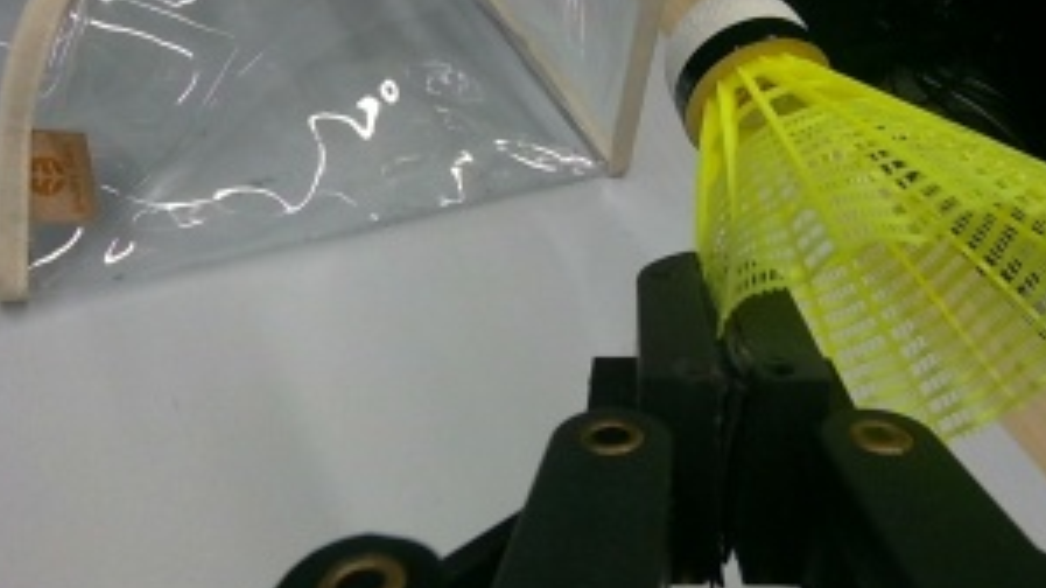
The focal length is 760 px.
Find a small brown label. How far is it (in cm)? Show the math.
Position in the image: (61, 148)
Edge pixels: (64, 134), (64, 222)
Span in pixels = 222 - 134 = 88 px
Physical span: about 3.0 cm
Distance = focal length * physical span / span in pixels = 760 * 3.0 / 88 = 25.9 cm
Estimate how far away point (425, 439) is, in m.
0.263
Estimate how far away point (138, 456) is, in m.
0.233
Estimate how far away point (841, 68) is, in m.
1.672
